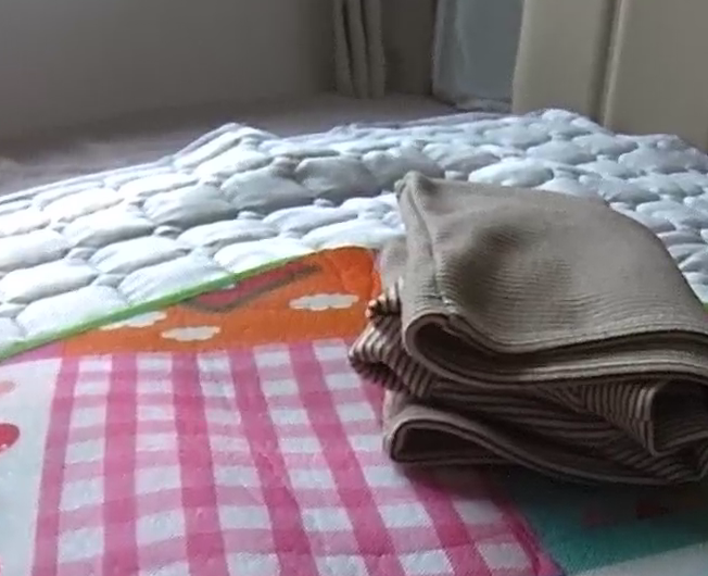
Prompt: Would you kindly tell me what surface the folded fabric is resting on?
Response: It is resting on a colourful, patterned mat or cover laid over white quilted bedding.

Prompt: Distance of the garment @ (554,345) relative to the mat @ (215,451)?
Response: 0.146 m

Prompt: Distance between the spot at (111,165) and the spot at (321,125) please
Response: 0.434 m

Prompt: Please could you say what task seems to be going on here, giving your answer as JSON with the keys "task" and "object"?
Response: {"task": "folding or stacking laundry", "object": "folded brownish-grey fabric"}

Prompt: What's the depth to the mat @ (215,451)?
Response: 0.332 m

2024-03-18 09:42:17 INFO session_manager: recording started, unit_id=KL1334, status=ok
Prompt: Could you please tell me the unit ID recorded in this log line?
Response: The unit ID is KL1334.

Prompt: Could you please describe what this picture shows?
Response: A small stack of folded brownish-grey fabric, some of it striped, sits on a colourful patchwork-style mat with a pink checked section, with a white quilted cover behind it.

